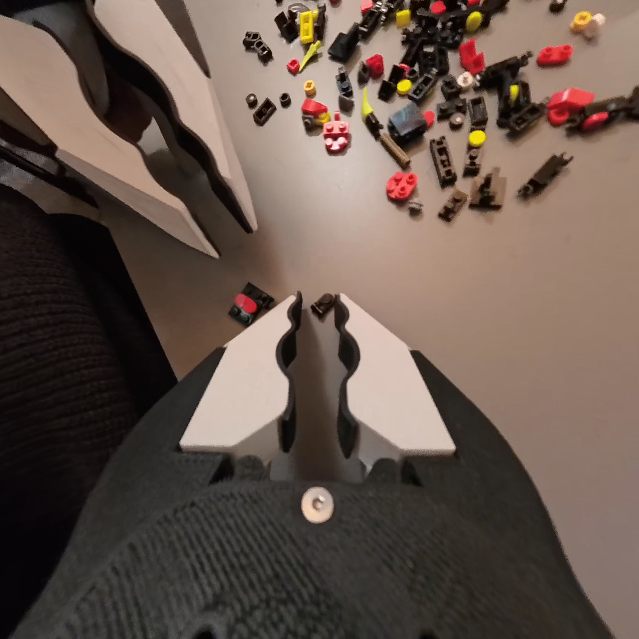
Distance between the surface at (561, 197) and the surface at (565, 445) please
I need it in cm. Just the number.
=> 12.3
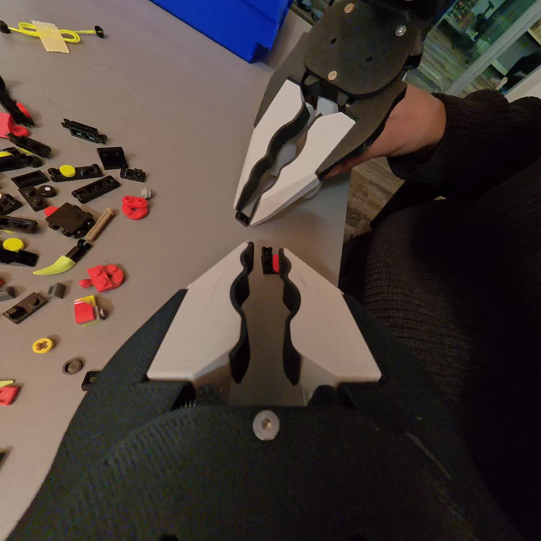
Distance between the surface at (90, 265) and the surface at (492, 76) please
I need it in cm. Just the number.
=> 549.4
